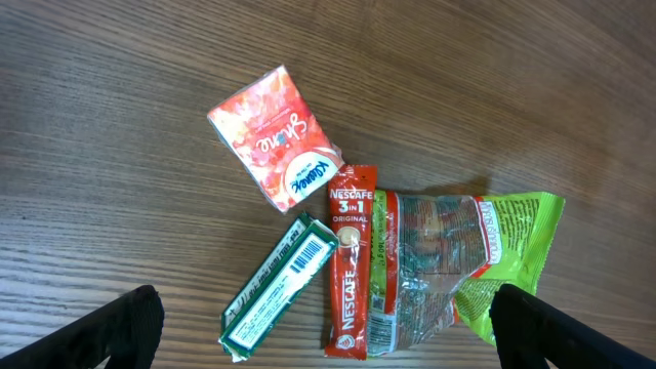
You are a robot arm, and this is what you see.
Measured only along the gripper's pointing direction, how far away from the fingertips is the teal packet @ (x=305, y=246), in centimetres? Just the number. 10
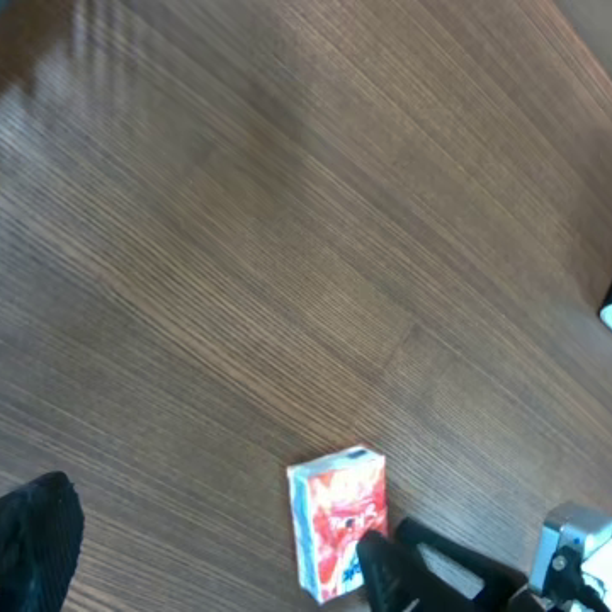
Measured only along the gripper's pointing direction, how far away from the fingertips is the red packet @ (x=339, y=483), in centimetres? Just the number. 16
